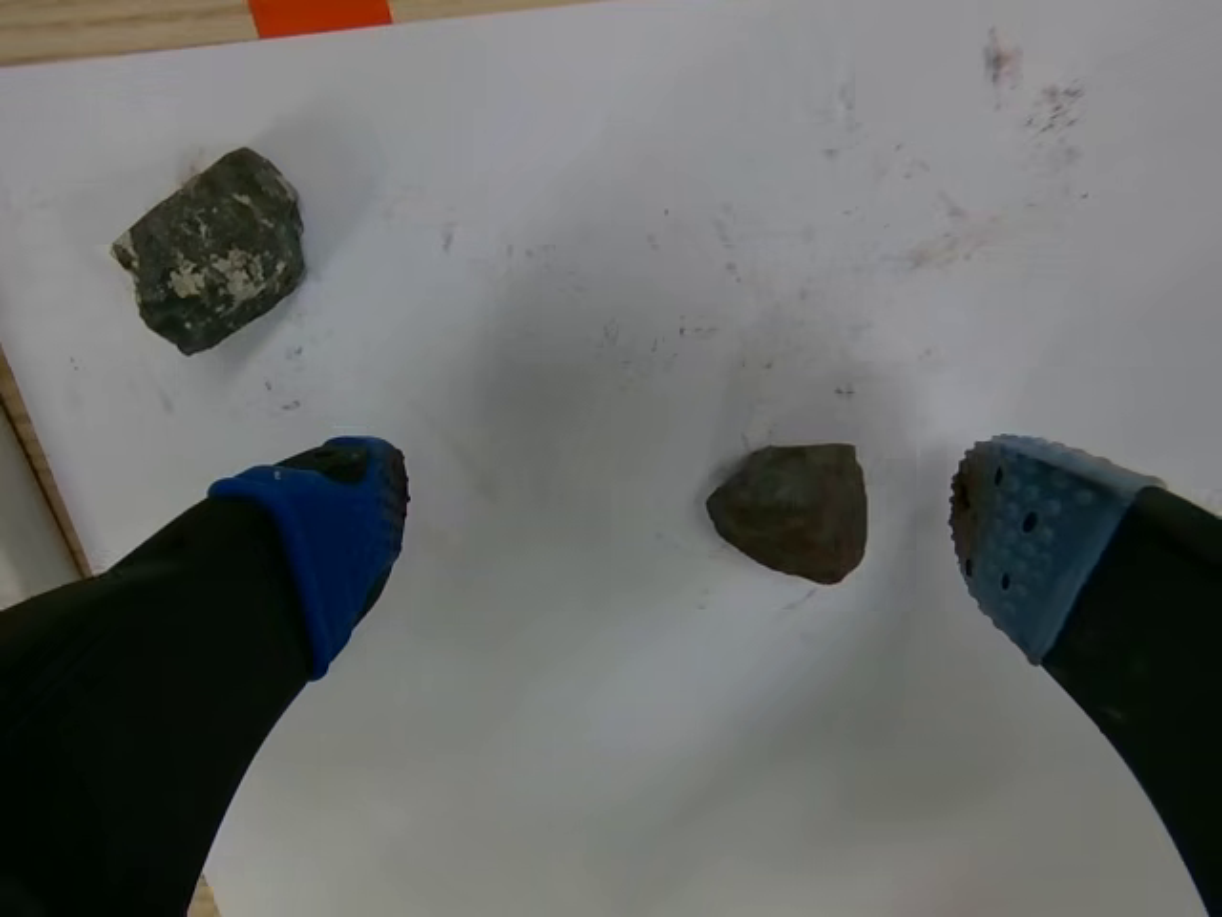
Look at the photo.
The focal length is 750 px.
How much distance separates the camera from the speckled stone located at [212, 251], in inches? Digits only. 4.0
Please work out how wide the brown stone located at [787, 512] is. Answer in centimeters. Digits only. 2.5
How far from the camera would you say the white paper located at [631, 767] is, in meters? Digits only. 0.160
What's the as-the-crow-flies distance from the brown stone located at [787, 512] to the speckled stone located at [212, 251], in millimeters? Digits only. 89
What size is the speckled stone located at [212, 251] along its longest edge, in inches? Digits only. 1.1
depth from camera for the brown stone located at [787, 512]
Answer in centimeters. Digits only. 11.1
